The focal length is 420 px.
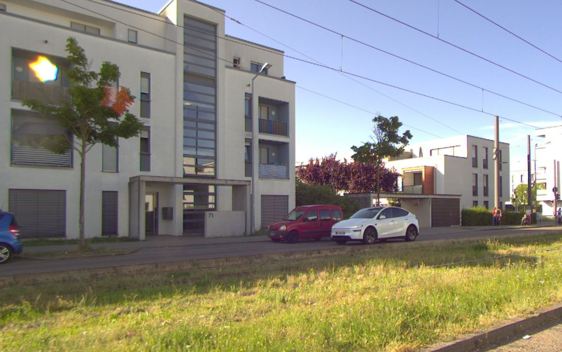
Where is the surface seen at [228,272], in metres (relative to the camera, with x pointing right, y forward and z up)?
(-1.15, 9.32, -2.07)

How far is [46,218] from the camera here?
66.8ft

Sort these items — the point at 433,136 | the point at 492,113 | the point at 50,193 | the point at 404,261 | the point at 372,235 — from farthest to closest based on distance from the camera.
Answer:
the point at 433,136, the point at 492,113, the point at 50,193, the point at 372,235, the point at 404,261

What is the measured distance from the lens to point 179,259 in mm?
11228

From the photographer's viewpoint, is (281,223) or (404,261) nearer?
(404,261)

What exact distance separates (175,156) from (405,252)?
15691 millimetres

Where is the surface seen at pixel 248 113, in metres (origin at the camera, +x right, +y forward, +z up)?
(-2.04, 27.23, 3.82)

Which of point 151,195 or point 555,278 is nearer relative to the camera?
point 555,278

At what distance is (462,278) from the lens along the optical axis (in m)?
7.19

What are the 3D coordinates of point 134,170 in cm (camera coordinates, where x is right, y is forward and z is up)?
(-775, 2275, 27)

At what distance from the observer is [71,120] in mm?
15826

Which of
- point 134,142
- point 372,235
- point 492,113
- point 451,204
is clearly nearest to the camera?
point 372,235

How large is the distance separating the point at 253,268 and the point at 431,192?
26676mm

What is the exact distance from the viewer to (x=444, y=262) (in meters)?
10.5

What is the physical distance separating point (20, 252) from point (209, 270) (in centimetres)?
822

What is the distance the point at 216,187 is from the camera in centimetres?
2543

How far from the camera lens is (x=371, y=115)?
22769mm

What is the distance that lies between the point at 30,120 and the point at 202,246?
10773mm

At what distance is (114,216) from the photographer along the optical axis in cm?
2210

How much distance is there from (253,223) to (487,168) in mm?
31364

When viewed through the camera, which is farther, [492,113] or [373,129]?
[492,113]

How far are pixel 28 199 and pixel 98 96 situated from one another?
8.27 meters

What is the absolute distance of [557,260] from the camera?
8.41 metres
